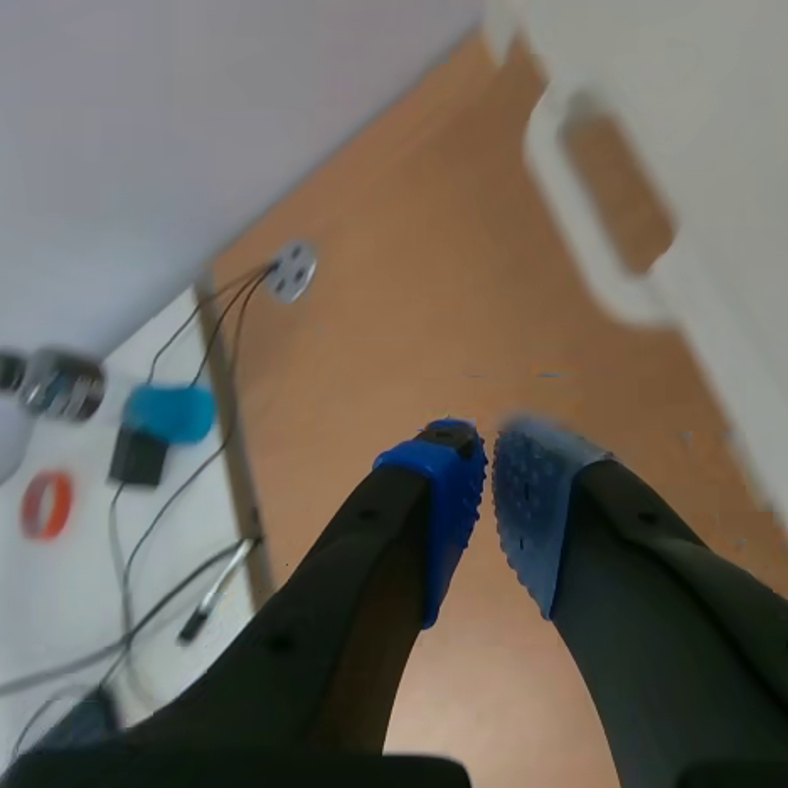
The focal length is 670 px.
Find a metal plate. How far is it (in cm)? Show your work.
Position in the image: (297, 261)
Edges: (280, 299), (303, 242)
Span in pixels = sqrt((303 - 280)^2 + (299 - 242)^2) = 61 px
Physical span: about 6.9 cm
Depth = focal length * physical span / span in pixels = 670 * 6.9 / 61 = 75.8 cm
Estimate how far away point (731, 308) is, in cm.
26.2
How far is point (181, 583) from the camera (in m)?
0.712
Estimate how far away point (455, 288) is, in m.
0.608
